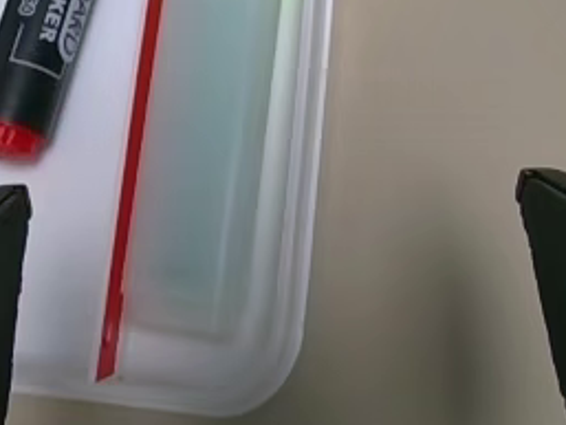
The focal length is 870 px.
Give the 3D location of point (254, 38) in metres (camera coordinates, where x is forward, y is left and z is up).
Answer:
(0.187, 0.006, 0.038)

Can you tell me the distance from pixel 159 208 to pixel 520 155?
0.08m

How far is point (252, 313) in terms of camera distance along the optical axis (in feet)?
0.59

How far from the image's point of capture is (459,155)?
18.7 cm

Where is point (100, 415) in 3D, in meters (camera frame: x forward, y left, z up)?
(0.179, 0.038, -0.042)

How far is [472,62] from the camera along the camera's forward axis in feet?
0.63

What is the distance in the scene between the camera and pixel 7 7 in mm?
192

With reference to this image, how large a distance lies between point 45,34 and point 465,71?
0.09 m

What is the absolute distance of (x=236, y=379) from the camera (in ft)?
0.58

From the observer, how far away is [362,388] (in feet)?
0.58

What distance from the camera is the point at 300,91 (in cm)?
19.0

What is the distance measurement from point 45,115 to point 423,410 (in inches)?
3.96

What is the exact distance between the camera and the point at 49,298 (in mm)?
183

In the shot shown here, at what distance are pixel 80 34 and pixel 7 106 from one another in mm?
25

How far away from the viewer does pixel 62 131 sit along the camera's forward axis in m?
0.19

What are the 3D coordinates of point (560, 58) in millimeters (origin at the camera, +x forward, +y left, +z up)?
(189, -59, 33)

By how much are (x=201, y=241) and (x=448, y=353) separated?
54mm
